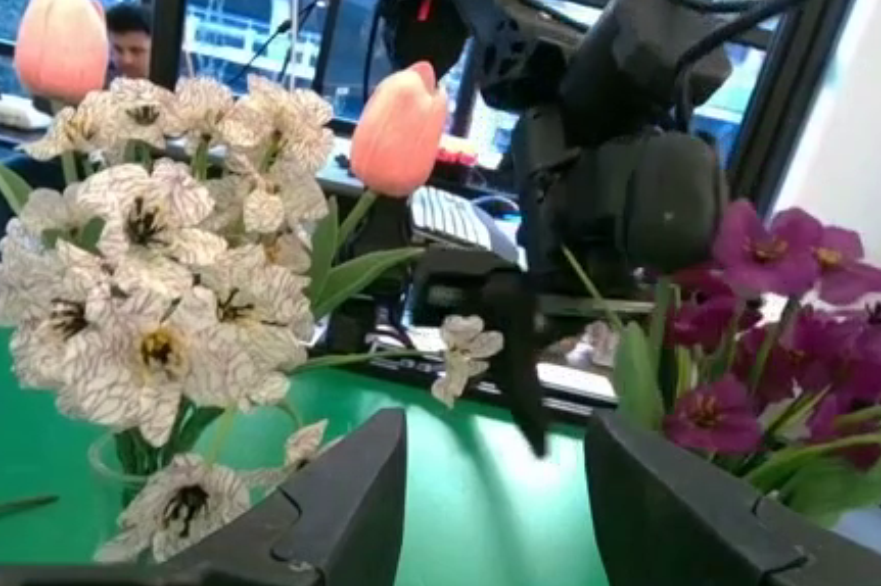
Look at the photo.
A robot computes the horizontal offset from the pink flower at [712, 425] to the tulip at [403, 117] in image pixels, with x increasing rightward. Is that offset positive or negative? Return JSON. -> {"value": "negative"}
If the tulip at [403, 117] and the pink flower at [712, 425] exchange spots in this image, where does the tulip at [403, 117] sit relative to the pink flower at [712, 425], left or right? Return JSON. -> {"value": "right"}
